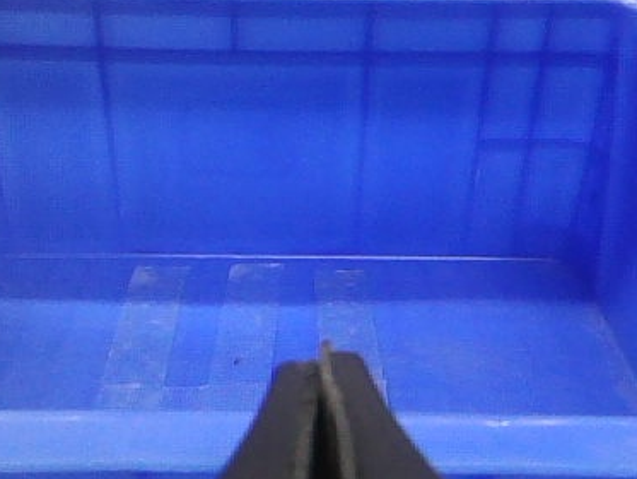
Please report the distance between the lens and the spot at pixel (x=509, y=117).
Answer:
It's 438 millimetres away.
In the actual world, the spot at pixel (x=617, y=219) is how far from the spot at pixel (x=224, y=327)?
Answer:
I get 206 millimetres.
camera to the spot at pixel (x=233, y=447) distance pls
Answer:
173 millimetres from the camera.
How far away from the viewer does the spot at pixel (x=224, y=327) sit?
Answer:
The spot at pixel (x=224, y=327) sits about 432 millimetres away.
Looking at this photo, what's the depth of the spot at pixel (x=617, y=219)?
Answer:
Roughly 421 millimetres from the viewpoint.
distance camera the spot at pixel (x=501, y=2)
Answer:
The depth is 409 millimetres.
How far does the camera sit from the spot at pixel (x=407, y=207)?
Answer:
Depth: 465 millimetres.
